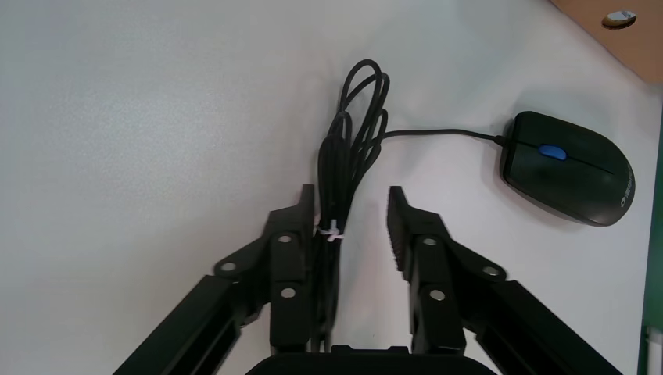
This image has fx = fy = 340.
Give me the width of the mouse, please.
~5.7 centimetres.

